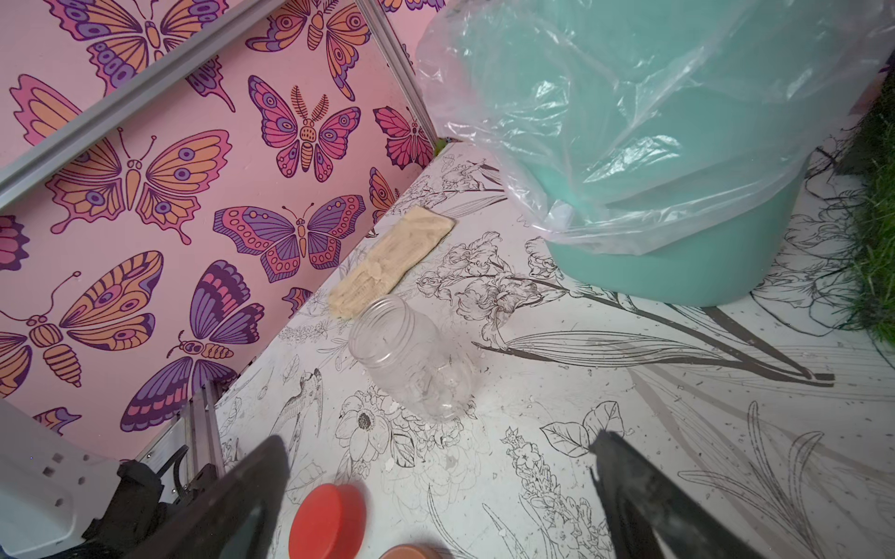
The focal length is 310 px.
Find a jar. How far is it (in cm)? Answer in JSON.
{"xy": [417, 364], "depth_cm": 26.5}
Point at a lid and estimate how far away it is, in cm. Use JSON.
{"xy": [331, 517], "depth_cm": 29.4}
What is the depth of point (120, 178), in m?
0.49
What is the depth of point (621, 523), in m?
0.08
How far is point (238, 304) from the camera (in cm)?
63.3
